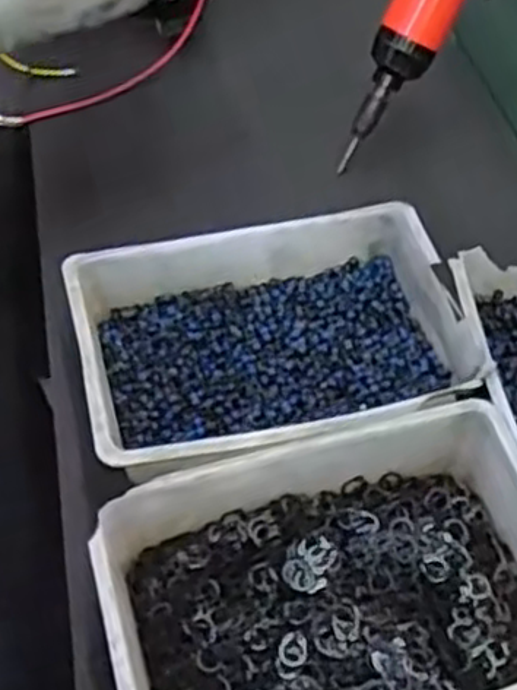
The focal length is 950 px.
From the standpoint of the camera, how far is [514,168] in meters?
0.774

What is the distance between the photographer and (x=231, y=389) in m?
0.526

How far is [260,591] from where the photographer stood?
1.431 feet

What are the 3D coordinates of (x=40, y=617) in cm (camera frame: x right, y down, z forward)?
(-20.0, 25.0, 87.5)

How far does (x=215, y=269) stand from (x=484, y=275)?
0.519 ft

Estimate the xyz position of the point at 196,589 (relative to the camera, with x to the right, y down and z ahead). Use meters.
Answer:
(-0.028, 0.112, 0.437)

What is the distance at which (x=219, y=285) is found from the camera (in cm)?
56.3

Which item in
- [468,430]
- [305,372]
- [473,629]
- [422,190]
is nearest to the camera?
[473,629]

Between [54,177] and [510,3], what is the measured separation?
39.8cm

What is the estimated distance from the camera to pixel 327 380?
529 millimetres

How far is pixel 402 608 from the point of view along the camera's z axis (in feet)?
1.430

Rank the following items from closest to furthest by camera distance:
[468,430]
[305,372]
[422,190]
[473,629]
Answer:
[473,629] < [468,430] < [305,372] < [422,190]

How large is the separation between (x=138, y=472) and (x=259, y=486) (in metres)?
0.058

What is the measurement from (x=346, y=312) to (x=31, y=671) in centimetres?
54.5

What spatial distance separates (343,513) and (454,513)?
55 mm

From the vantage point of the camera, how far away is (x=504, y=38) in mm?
766

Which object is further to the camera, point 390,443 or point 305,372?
point 305,372

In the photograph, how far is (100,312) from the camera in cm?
55.0

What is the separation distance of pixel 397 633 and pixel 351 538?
50mm

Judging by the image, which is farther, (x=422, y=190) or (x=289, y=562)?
(x=422, y=190)

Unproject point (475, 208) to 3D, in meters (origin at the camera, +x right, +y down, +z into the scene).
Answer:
(0.170, -0.107, 0.745)

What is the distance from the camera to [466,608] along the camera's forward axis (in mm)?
439

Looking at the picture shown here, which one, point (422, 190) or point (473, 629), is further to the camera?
point (422, 190)
